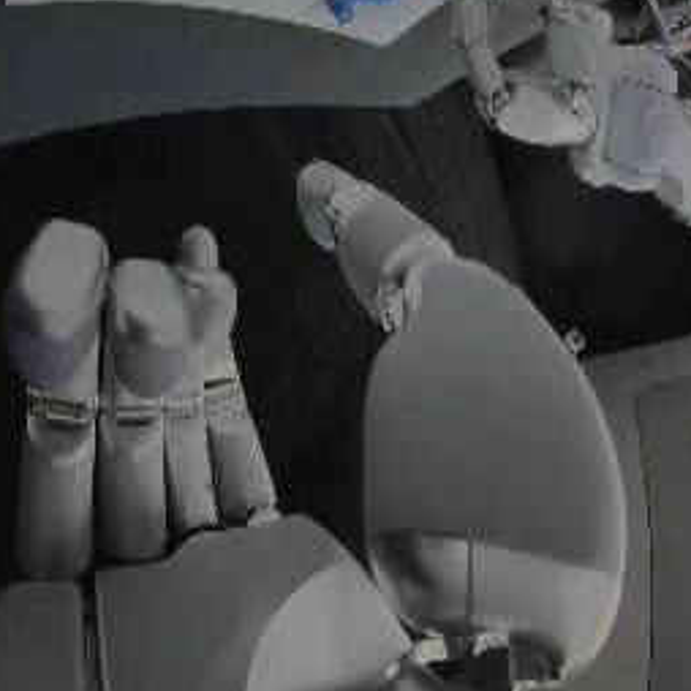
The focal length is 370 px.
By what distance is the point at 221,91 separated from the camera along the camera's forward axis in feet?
1.060

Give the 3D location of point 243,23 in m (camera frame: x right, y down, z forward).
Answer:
(-0.074, -0.205, 0.236)

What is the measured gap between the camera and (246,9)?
0.216 meters

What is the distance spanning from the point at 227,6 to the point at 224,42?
0.048 meters

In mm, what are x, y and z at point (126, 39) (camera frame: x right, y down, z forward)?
(-140, -164, 178)

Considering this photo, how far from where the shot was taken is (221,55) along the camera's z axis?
0.862 ft

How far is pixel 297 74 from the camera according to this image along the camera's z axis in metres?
0.376

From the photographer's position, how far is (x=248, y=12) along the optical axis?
22.0 centimetres

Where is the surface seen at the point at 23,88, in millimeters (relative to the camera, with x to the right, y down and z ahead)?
(-203, -132, 150)

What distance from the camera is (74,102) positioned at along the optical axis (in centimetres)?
19.9

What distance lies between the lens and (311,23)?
0.894ft

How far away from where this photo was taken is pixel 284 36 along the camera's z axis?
28.4cm

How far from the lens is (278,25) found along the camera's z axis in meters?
0.265
